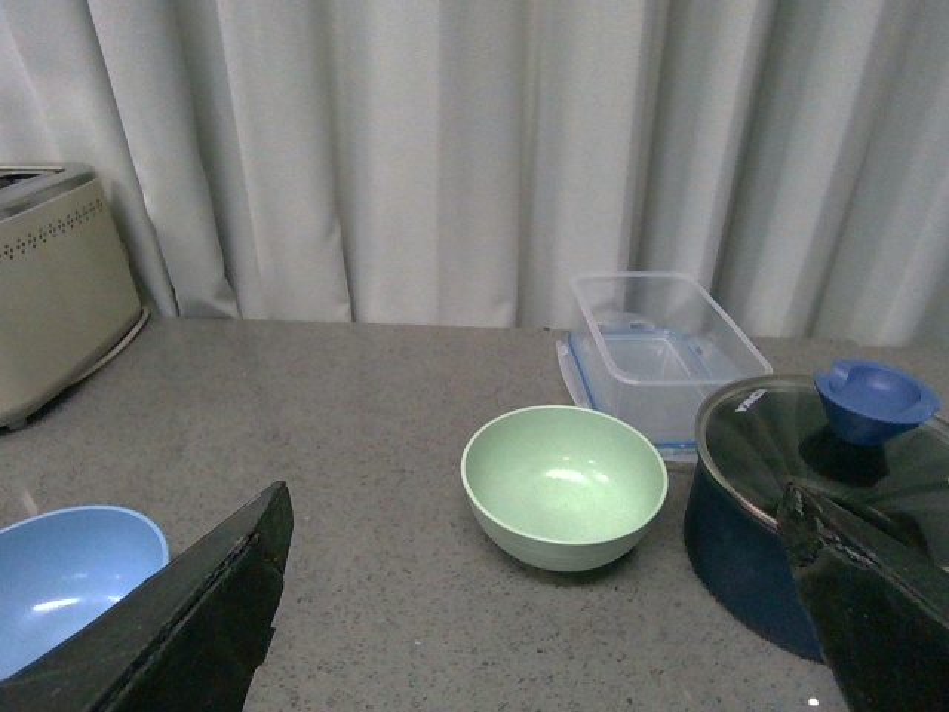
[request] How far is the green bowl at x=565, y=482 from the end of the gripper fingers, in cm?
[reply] 36.1 centimetres
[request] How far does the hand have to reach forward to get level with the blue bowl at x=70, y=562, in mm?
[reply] 179 millimetres
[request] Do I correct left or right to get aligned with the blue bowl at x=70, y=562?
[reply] left
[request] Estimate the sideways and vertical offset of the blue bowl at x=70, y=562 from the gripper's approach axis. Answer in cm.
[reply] 26.4 centimetres to the left / 22.4 centimetres down
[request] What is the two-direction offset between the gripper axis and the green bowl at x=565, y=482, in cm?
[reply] 6.0 centimetres to the right / 23.4 centimetres down
